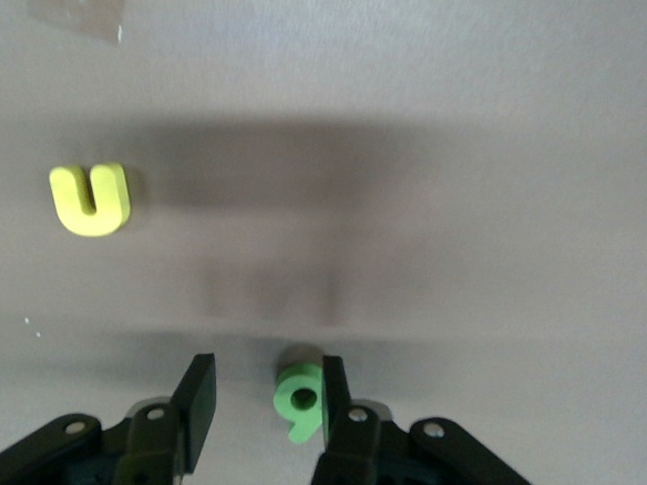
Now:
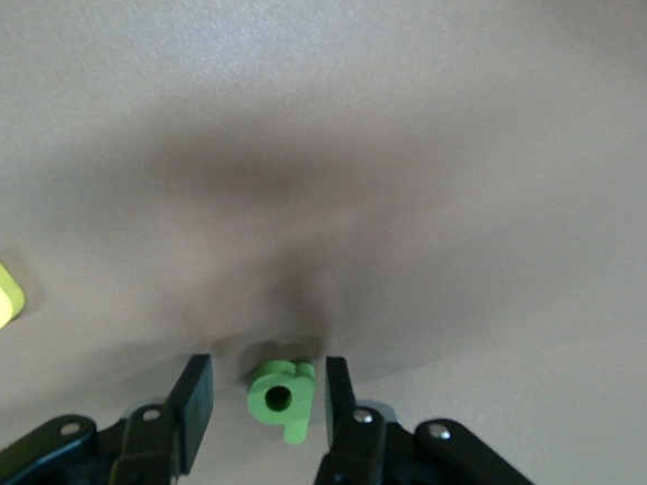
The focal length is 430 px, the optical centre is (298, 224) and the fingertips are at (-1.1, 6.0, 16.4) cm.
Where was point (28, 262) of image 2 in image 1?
[146, 187]
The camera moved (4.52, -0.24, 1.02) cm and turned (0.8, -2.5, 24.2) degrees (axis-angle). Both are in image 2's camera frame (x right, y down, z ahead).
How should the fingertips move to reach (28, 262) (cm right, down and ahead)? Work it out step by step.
In image 1: (146, 187)
Lens distortion: small
Without the rotation = (146, 187) rotated by (-0.8, 2.5, -24.2) degrees = (166, 254)
Shift in x = 166 - 28 = 138 px
Pixels from centre = 166 - 298 = -132 px
Depth = (focal length · move right - pixels from centre · move ahead) / shift = (430 · 4.52 - (-132) · 1.02) / 138 = (1943.6 - (-134.64)) / 138 = 2078.24 / 138 = 15.1 cm
Right of the camera = (x - centre x) · depth / focal length = (28 - 298) · 15.1 / 430 = -9.5 cm
Down from the camera = (y - centre y) · depth / focal length = (262 - 224) · 15.1 / 430 = 1.3 cm
From the fingertips = (right, down, depth) - fingertips = (-9.5, 1.3, 15.1) - (-1.1, 6.0, 16.4) = (-8.4, -4.7, -1.3) cm
Between the fingers? no
